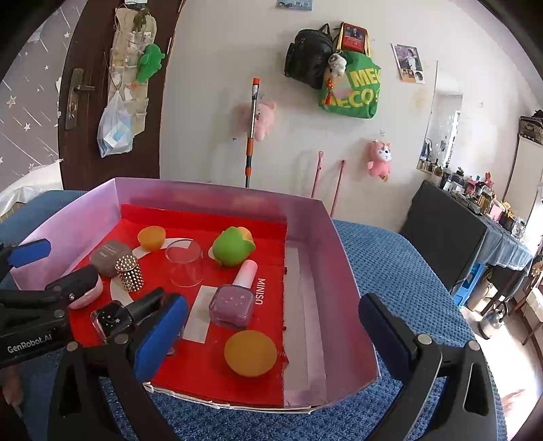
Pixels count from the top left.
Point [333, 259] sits 18.4 centimeters from the camera.
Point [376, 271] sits 26.3 centimeters from the camera.
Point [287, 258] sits 26.0 centimeters from the camera.
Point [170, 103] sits 102.3 centimeters from the camera.
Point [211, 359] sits 13.6 centimeters from the camera.
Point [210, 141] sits 115.6 centimeters from the camera.
